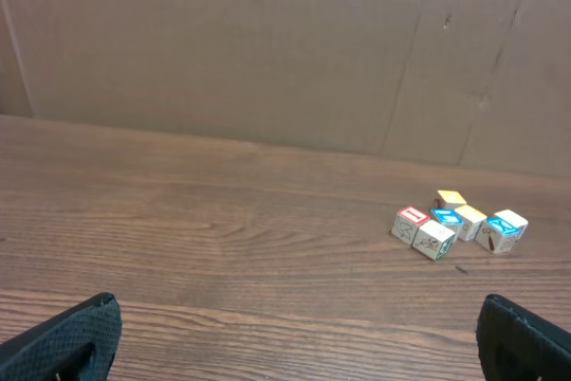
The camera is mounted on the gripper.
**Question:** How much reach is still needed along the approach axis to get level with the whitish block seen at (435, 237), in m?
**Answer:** 0.243 meters

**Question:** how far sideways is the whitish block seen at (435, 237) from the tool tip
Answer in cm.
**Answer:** right 15.4 centimeters

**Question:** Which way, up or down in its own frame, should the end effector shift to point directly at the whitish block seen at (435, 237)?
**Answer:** down

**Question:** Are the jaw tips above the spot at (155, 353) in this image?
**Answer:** yes

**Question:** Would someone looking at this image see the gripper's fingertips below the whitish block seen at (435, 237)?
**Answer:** yes

